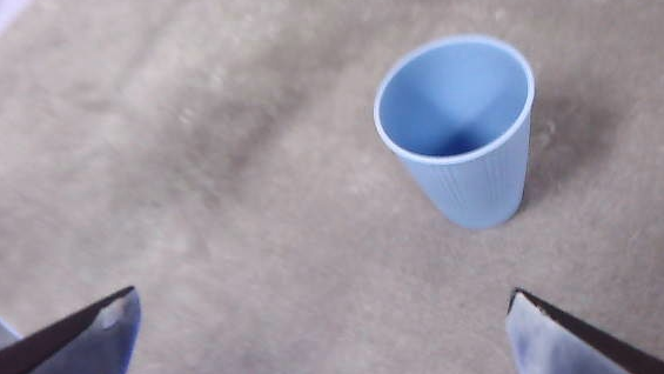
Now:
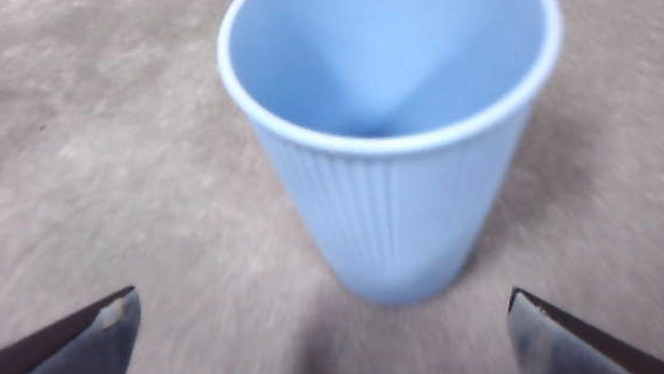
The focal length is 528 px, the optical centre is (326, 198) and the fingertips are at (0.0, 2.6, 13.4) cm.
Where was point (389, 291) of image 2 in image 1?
[471, 222]
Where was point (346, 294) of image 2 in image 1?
[448, 223]
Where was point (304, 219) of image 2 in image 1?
[419, 185]
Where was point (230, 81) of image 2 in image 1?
[380, 130]
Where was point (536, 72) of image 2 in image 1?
[525, 111]
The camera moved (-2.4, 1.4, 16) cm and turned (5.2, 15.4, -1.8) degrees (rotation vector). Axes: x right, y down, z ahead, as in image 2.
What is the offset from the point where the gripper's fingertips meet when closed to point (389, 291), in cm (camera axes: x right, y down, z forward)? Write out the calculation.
In image 1: (471, 222)
Lens distortion: small
With the camera's turn undone = (471, 222) rotated by (-5.2, -15.4, 1.8) degrees = (325, 271)
Parallax in x = 325 - 389 = -64 px
Pixels from centre = 325 - 326 = -1 px
Depth = (focal length * move right - pixels from centre * move ahead) / parallax = (528 * (-2.4) - (-1) * 16) / (-64) = (-1267.2 - (-16)) / (-64) = -1251.2 / (-64) = 19.6 cm
Right of the camera = (x - centre x) * depth / focal length = (389 - 326) * 19.6 / 528 = 2.3 cm
Down from the camera = (y - centre y) * depth / focal length = (291 - 198) * 19.6 / 528 = 3.5 cm
From the fingertips = (right, down, depth) - fingertips = (2.3, 3.5, 19.6) - (0.0, 2.6, 13.4) = (2.3, 0.9, 6.2) cm
Would closing now pinch that exact spot? no
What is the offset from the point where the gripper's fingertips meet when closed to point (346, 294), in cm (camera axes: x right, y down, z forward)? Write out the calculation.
In image 1: (448, 223)
Lens distortion: small
With the camera's turn undone = (448, 223) rotated by (-5.2, -15.4, 1.8) degrees = (303, 272)
Parallax in x = 303 - 346 = -43 px
Pixels from centre = 303 - 326 = -23 px
Depth = (focal length * move right - pixels from centre * move ahead) / parallax = (528 * (-2.4) - (-23) * 16) / (-43) = (-1267.2 - (-368)) / (-43) = -899.2 / (-43) = 20.9 cm
Right of the camera = (x - centre x) * depth / focal length = (346 - 326) * 20.9 / 528 = 0.8 cm
Down from the camera = (y - centre y) * depth / focal length = (294 - 198) * 20.9 / 528 = 3.8 cm
From the fingertips = (right, down, depth) - fingertips = (0.8, 3.8, 20.9) - (0.0, 2.6, 13.4) = (0.8, 1.2, 7.5) cm
Would closing now pinch that exact spot? no
